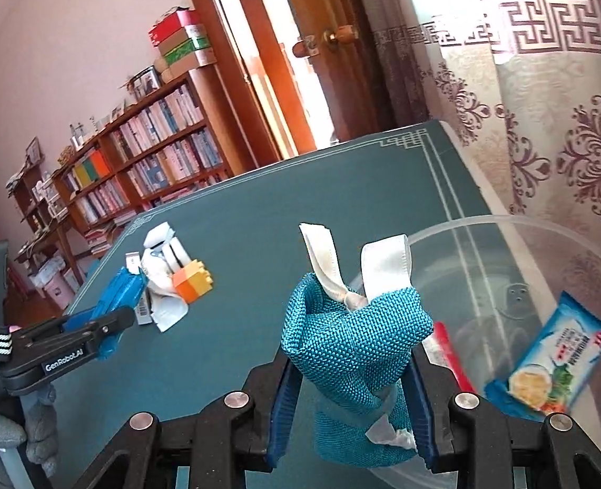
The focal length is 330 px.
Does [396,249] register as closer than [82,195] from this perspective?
Yes

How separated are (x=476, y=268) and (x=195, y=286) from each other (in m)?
0.313

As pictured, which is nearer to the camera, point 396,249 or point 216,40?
point 396,249

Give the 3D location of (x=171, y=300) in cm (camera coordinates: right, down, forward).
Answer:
(-16.3, 6.8, 38.0)

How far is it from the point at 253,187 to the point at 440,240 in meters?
0.416

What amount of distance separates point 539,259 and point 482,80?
0.263 m

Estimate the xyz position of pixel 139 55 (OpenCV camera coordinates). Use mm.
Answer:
(-976, -1079, 1486)

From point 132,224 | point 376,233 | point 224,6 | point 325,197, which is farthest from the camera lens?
point 224,6

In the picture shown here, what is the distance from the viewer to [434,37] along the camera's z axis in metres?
0.547

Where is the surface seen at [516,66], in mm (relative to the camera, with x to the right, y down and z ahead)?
(150, -133, 170)

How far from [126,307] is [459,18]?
1.627 ft

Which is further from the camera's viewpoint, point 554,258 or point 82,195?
point 82,195

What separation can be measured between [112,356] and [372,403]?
1.328ft

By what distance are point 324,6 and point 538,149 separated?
0.786m

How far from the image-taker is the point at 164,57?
135.5 cm

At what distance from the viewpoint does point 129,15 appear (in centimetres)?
136.1

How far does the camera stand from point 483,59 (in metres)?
0.318

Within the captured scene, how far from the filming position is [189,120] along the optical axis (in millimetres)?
1536

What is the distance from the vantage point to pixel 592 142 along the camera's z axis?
181 mm

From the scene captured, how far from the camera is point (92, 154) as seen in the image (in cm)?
183.6

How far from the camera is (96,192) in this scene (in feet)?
6.595

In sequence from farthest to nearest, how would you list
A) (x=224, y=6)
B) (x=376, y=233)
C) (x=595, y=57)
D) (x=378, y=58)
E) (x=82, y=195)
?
1. (x=82, y=195)
2. (x=224, y=6)
3. (x=378, y=58)
4. (x=376, y=233)
5. (x=595, y=57)

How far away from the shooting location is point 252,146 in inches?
67.11
